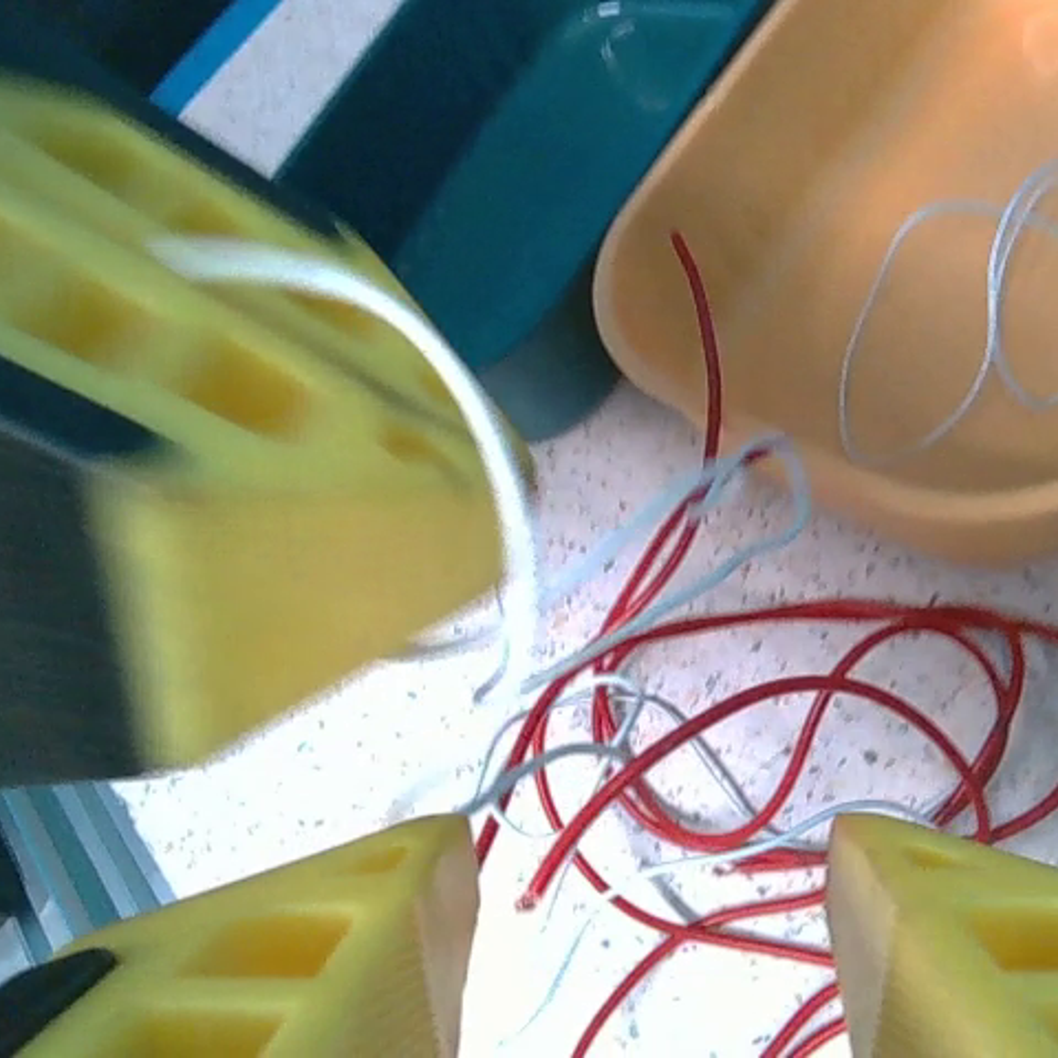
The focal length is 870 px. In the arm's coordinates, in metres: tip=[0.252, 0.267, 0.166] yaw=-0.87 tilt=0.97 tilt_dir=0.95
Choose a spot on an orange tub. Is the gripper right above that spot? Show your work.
Orange tub: at (858, 111)
Spot straight below the gripper: (855, 923)
Offset right in the picture ≈ 0.036 m
Offset up in the picture ≈ 0.264 m
Picture right, in the arm's axes = (cos(yaw), sin(yaw)) = (cos(-0.87), sin(-0.87)) = (0.645, -0.764)
Picture up, in the arm's axes = (-sin(yaw), cos(yaw)) = (0.764, 0.645)
Move = offset right × picture right + offset up × picture up = 0.036 × (0.645, -0.764) + 0.264 × (0.764, 0.645) = (0.225, 0.143) m
Goal = tip + move = (0.252, 0.267) + (0.225, 0.143) = (0.477, 0.410) m
Length of the move = √(0.225² + 0.143²) = 0.267 m
Lined up (within 0.02 m)? 0.267 ≥ 0.02, so no
